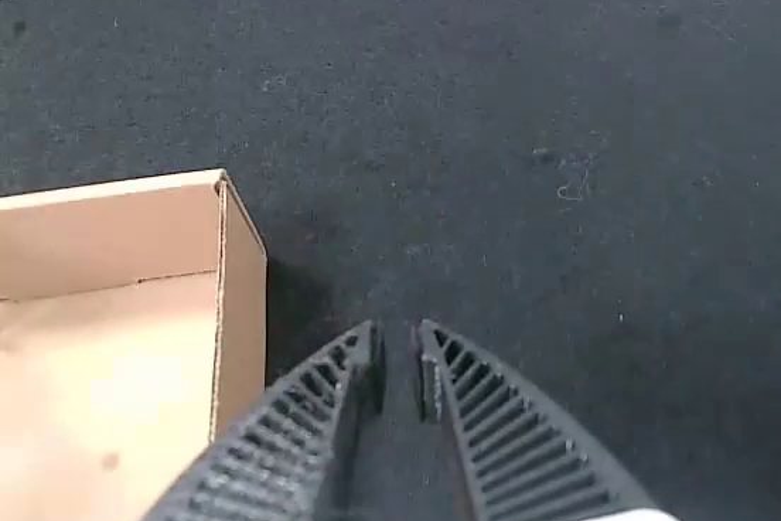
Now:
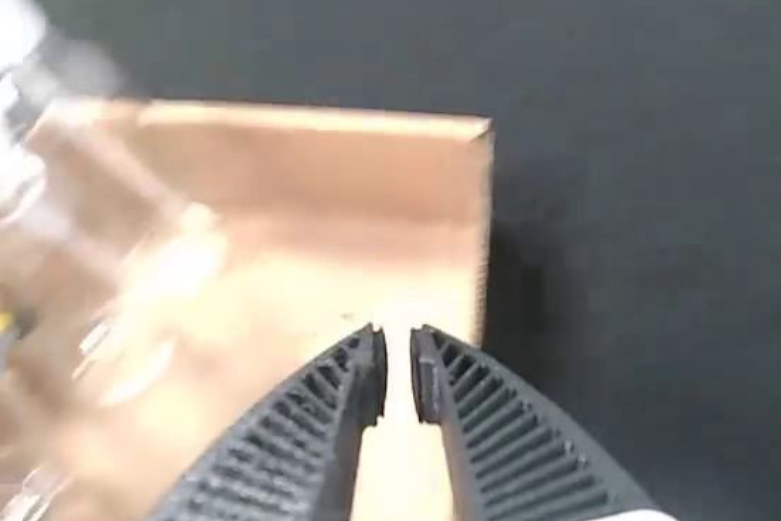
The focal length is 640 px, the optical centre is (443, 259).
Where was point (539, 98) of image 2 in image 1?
[298, 131]
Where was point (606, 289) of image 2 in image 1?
[378, 292]
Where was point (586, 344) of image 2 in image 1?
hidden
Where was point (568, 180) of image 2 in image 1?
[333, 201]
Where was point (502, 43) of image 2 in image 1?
[258, 87]
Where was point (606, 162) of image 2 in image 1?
[366, 176]
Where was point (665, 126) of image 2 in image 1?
[414, 133]
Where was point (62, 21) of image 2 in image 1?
out of view
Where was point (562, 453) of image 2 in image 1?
on the gripper
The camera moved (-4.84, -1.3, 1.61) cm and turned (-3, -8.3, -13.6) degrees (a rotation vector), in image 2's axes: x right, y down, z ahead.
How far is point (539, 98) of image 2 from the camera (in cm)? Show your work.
Match in image 1: (298, 131)
Lens distortion: small
Without the rotation = (298, 131) rotated by (3, 8.3, 13.6) degrees = (429, 79)
Disparity in x = 429 - 539 = -110 px
Pixels from centre = 429 - 443 = -14 px
Depth = (focal length * move right - pixels from centre * move ahead) / disparity = (640 * (-4.84) - (-14) * 1.61) / (-110) = (-3097.6 - (-22.54)) / (-110) = -3075.06 / (-110) = 28.0 cm
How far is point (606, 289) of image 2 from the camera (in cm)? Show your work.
Match in image 1: (378, 292)
Lens distortion: small
Without the rotation = (378, 292) rotated by (3, 8.3, 13.6) degrees = (468, 253)
Disparity in x = 468 - 606 = -138 px
Pixels from centre = 468 - 443 = 25 px
Depth = (focal length * move right - pixels from centre * move ahead) / disparity = (640 * (-4.84) - 25 * 1.61) / (-138) = (-3097.6 - 40.25) / (-138) = -3137.85 / (-138) = 22.7 cm
